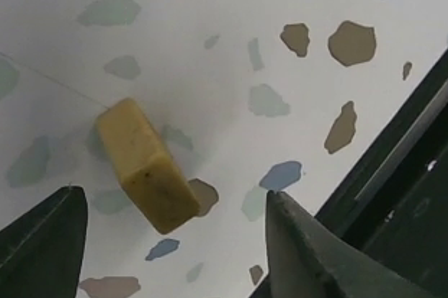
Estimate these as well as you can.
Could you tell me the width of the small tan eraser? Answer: 0.5 inches.
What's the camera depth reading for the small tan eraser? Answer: 5.2 inches.
